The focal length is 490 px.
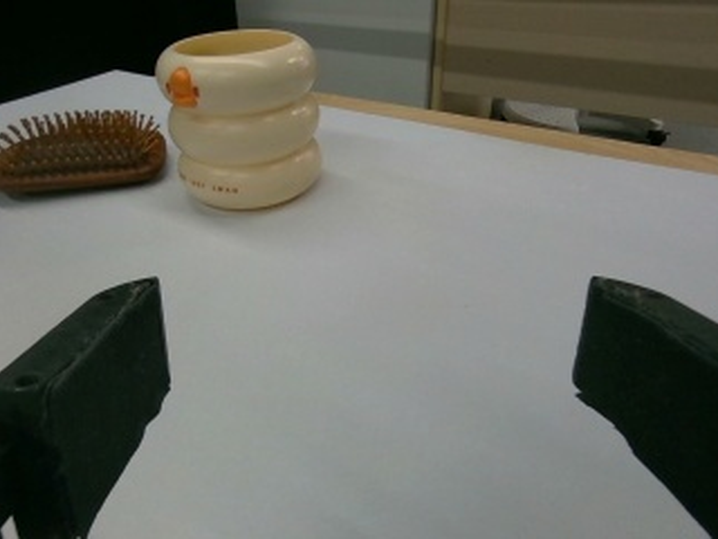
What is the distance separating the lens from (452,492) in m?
0.170

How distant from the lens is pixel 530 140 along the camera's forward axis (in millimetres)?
473

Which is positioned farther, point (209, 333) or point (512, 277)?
point (512, 277)

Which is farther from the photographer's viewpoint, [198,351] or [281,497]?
[198,351]

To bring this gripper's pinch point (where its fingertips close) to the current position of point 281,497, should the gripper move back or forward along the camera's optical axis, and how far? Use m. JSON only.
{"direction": "forward", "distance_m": 0.055}

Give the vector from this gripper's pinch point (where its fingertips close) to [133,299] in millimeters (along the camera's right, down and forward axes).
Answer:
(-39, -3, -34)

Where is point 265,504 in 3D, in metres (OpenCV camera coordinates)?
(-0.032, 0.081, 0.165)

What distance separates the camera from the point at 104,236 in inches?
12.04

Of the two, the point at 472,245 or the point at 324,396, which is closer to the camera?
the point at 324,396

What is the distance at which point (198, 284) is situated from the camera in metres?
0.265

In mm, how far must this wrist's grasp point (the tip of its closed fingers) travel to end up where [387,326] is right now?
128

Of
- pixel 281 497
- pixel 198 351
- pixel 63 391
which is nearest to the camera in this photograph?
pixel 63 391

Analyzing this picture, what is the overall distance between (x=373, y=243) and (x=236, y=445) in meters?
0.151

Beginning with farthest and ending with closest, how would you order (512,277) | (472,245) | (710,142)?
1. (710,142)
2. (472,245)
3. (512,277)

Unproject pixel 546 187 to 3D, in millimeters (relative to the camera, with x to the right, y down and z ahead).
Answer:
(132, -58, 354)

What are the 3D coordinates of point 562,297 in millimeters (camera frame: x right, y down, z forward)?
(103, 14, 255)

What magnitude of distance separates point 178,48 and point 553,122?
176.3 cm

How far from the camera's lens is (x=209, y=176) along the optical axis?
0.311 metres

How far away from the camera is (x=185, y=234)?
307mm

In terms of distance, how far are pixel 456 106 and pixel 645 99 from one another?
1.829ft

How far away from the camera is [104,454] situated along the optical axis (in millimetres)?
68

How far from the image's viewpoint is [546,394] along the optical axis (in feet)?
0.675

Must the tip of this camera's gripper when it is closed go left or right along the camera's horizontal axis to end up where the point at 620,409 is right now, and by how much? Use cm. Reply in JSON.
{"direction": "right", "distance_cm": 4.6}

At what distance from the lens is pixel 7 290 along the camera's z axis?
0.852 feet

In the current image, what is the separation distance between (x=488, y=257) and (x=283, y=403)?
148 mm

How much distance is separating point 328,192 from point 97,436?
0.973ft

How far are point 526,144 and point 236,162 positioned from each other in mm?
248
